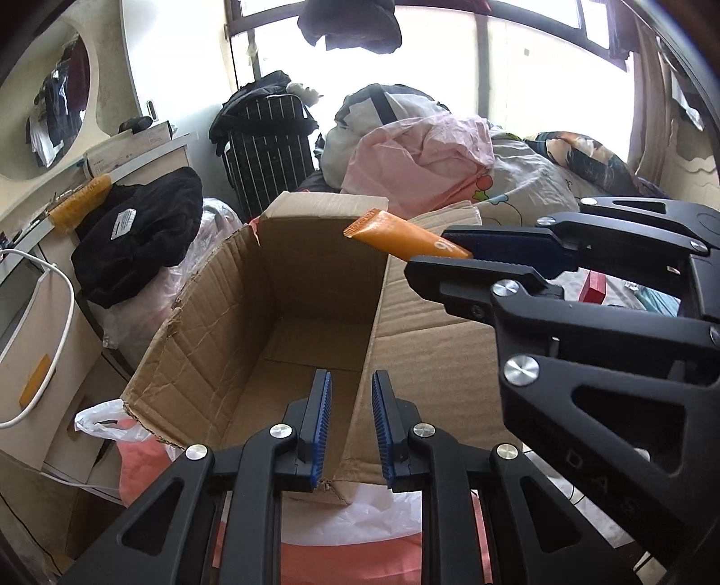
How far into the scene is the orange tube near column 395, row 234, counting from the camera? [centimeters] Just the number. 11.1
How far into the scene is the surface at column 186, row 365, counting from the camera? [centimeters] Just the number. 21.6
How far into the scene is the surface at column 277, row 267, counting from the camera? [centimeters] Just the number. 33.2
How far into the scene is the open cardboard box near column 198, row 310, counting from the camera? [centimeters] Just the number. 23.0
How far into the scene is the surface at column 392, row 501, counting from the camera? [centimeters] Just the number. 19.7
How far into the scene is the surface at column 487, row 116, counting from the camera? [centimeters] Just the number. 102.1
